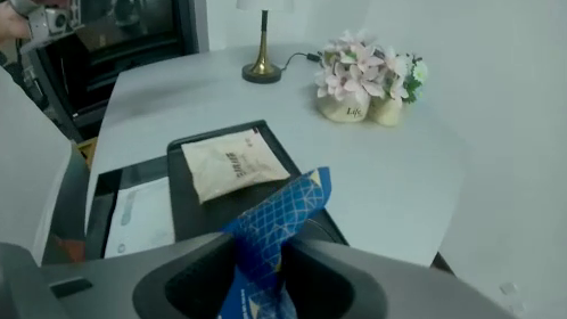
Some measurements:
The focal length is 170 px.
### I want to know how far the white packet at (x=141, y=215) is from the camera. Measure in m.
about 0.180 meters

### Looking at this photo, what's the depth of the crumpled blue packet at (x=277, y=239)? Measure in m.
about 0.092 meters

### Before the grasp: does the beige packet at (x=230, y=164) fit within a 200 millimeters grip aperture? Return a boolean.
true

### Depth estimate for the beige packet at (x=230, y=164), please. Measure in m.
about 0.180 meters

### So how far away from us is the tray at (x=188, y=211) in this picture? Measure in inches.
about 5.9 inches

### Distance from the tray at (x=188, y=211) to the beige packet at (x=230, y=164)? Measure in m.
about 0.063 meters

